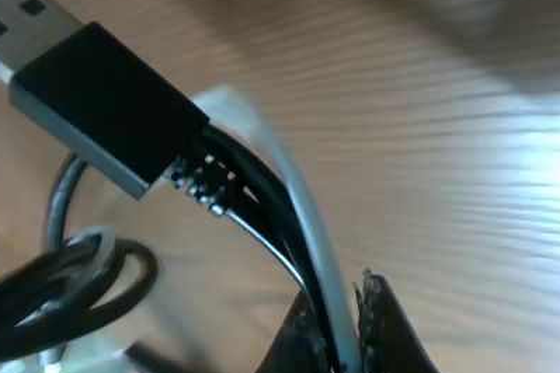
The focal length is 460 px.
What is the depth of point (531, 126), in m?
0.12
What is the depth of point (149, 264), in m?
0.37
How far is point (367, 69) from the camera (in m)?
0.14
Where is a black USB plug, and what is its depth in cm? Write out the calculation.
Pixel: (89, 91)
Edges: (27, 116), (101, 26)
Size in pixels = √((101 − 27)² + (116 − 26)²) = 117 px
Real size ≈ 2.6 cm
Depth = focal length × real size / size in pixels = 460 × 2.6 / 117 = 10.2 cm
